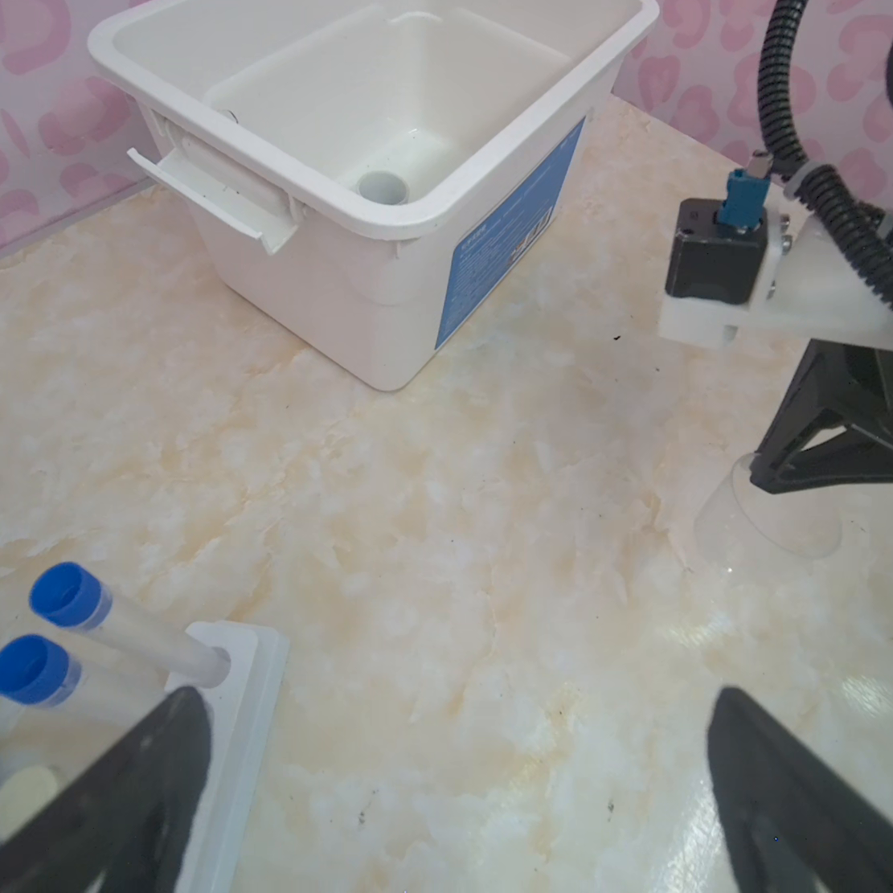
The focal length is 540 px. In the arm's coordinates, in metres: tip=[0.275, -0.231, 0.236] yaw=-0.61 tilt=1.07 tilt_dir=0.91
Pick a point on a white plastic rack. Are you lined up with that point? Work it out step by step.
White plastic rack: at (247, 681)
Spot straight below the gripper: (405, 782)
Error right in the picture ≈ -0.078 m
Error up in the picture ≈ 0.037 m
Picture right, in the arm's axes = (cos(yaw), sin(yaw)) = (cos(-0.61), sin(-0.61)) = (0.820, -0.573)
Picture up, in the arm's axes = (-sin(yaw), cos(yaw)) = (0.573, 0.820)
Move = error right × picture right + error up × picture up = -0.078 × (0.820, -0.573) + 0.037 × (0.573, 0.820) = (-0.043, 0.075) m
New position = tip + move = (0.275, -0.231) + (-0.043, 0.075) = (0.232, -0.156) m
Distance to move = √((-0.043)² + 0.075²) = 0.086 m
Lined up (within 0.02 m)? 0.086 ≥ 0.02, so no
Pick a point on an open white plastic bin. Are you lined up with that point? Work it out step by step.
Open white plastic bin: at (369, 296)
Spot straight below the gripper: (405, 782)
Error right in the picture ≈ -0.033 m
Error up in the picture ≈ 0.215 m
Picture right, in the arm's axes = (cos(yaw), sin(yaw)) = (cos(-0.61), sin(-0.61)) = (0.820, -0.573)
Picture up, in the arm's axes = (-sin(yaw), cos(yaw)) = (0.573, 0.820)
Move = error right × picture right + error up × picture up = -0.033 × (0.820, -0.573) + 0.215 × (0.573, 0.820) = (0.096, 0.195) m
New position = tip + move = (0.275, -0.231) + (0.096, 0.195) = (0.371, -0.036) m
Distance to move = √(0.096² + 0.195²) = 0.217 m
Lined up (within 0.02 m)? 0.217 ≥ 0.02, so no
